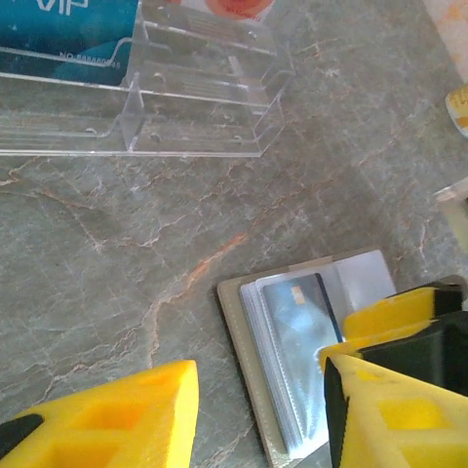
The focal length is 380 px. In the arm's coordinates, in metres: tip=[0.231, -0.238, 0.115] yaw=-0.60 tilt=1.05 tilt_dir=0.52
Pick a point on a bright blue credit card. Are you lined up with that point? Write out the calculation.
Bright blue credit card: pixel (47, 33)
Spot straight below the gripper: (121, 396)
Gap right in the picture ~ -0.067 m
Gap up in the picture ~ 0.138 m
Picture right, in the arm's axes = (cos(yaw), sin(yaw)) = (cos(-0.60), sin(-0.60)) = (0.825, -0.565)
Picture up, in the arm's axes = (-sin(yaw), cos(yaw)) = (0.565, 0.825)
Move = gap right * picture right + gap up * picture up = -0.067 * (0.825, -0.565) + 0.138 * (0.565, 0.825) = (0.023, 0.152) m
Goal = tip + move = (0.231, -0.238) + (0.023, 0.152) = (0.254, -0.086) m
Length of the move = sqrt(0.023**2 + 0.152**2) = 0.154 m
Lined up (within 0.02 m)? 0.154 >= 0.02, so no
